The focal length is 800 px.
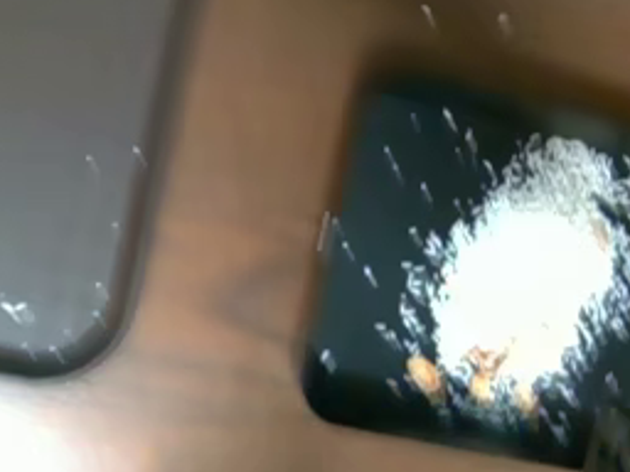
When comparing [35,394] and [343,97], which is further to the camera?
[343,97]

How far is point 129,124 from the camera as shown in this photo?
1.346 feet

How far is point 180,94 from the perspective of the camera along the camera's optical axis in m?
0.419

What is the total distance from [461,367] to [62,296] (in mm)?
222

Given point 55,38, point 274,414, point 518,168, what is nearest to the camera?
point 55,38

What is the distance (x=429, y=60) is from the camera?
0.460 metres

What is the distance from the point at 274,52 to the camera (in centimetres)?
43.4

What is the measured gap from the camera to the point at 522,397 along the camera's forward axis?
0.478 metres

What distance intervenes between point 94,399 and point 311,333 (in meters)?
0.121

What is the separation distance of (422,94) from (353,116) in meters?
0.041

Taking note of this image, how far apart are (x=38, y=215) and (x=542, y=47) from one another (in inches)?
11.78

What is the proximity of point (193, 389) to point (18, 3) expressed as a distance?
22.4 cm

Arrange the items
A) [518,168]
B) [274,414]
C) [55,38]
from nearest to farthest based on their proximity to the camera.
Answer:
[55,38] → [274,414] → [518,168]

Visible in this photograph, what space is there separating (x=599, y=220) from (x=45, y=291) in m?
0.313

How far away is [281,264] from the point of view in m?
0.437

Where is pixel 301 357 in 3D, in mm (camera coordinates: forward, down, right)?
(442, 65, -9)

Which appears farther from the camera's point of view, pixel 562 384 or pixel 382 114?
pixel 562 384

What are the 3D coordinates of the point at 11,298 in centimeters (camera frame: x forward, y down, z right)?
(39.6, 3.3, -15.7)

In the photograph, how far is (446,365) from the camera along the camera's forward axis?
0.464m

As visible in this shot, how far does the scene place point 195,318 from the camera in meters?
0.425

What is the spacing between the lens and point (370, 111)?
0.448 metres

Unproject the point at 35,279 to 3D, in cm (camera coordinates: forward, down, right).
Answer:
(39.9, 2.3, -14.5)
